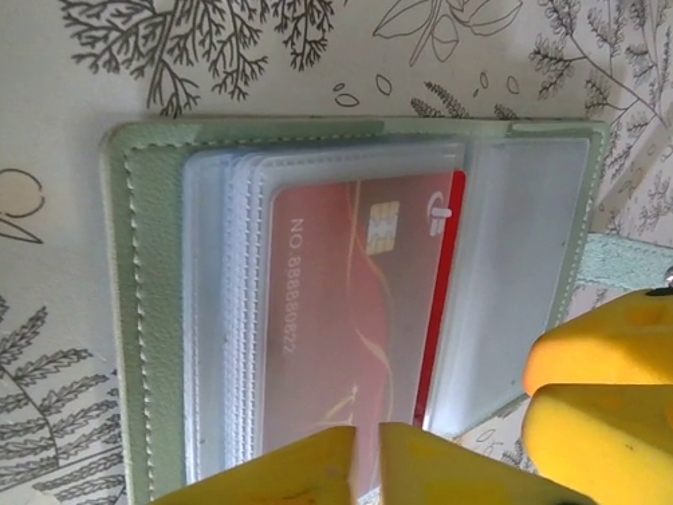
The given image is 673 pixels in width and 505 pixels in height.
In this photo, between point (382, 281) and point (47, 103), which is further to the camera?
point (382, 281)

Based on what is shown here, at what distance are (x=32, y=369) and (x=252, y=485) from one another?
43 mm

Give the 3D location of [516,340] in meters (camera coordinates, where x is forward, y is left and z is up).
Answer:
(0.175, -0.061, -0.030)

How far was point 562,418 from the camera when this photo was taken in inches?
3.80

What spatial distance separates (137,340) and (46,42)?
0.05 m

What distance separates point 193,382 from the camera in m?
0.10

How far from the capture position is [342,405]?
0.389 feet

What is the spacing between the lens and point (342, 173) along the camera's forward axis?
0.10 metres

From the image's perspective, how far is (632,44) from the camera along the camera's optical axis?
17.3 centimetres

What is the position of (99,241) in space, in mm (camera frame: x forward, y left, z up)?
(86, 38, 2)

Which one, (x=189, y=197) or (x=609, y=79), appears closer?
(x=189, y=197)

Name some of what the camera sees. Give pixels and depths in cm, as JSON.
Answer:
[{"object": "small flat grey-green card holder", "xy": [148, 340], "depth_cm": 9.0}]

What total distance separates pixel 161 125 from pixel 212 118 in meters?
0.01

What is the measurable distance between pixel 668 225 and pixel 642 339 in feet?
0.59

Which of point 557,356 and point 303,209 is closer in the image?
point 303,209

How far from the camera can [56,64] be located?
7.5 cm

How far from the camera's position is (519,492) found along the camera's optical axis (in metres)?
0.07

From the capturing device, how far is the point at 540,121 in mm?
152
